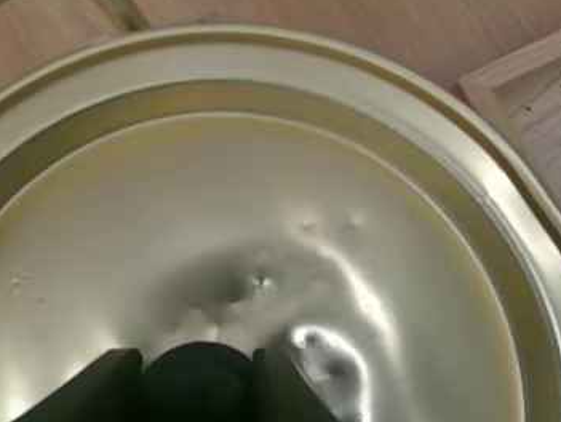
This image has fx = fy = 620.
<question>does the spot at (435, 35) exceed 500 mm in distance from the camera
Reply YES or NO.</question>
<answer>NO.</answer>
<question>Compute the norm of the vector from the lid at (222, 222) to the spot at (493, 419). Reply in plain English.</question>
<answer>Straight line: 71 mm.</answer>
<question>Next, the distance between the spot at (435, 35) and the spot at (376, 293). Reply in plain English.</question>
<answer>About 128 mm apart.</answer>
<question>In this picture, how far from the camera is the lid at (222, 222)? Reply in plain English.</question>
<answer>It's roughly 139 mm from the lens.</answer>
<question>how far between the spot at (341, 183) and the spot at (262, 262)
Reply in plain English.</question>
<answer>Around 25 mm, point to point.</answer>
